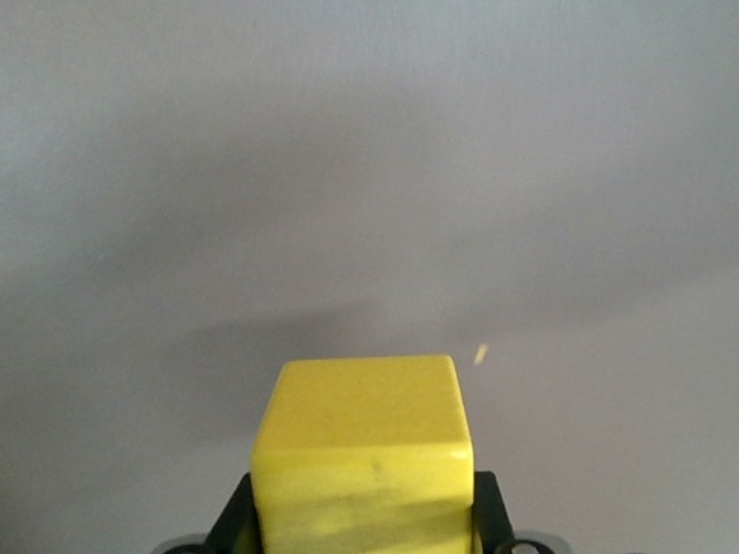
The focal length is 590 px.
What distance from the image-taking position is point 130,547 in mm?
310

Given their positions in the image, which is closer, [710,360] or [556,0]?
[556,0]

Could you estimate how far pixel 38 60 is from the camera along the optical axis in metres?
0.229

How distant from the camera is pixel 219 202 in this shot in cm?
25.0

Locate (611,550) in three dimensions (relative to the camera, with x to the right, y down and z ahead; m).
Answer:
(0.137, 0.155, 0.323)

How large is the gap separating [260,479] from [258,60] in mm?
164

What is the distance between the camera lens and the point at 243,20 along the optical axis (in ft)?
0.742

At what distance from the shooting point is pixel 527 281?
265 mm

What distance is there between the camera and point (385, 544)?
0.428 feet

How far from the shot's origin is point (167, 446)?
290mm

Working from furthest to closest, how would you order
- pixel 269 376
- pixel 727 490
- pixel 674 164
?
pixel 727 490, pixel 269 376, pixel 674 164

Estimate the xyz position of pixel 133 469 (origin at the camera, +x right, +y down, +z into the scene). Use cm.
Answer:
(-11.5, 9.4, 29.3)

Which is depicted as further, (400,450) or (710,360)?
(710,360)

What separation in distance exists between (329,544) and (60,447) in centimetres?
21.0

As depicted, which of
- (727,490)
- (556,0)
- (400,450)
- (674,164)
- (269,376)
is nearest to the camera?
(400,450)

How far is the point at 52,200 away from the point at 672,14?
26.1 cm

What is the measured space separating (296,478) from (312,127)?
0.153 m

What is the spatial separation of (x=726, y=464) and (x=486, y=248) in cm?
18.8

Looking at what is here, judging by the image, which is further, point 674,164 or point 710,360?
point 710,360

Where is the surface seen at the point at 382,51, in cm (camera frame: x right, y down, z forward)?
(0.5, -8.8, 23.1)

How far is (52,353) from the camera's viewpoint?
0.271m

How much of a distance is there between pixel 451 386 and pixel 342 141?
0.419 ft

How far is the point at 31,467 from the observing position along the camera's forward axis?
292mm
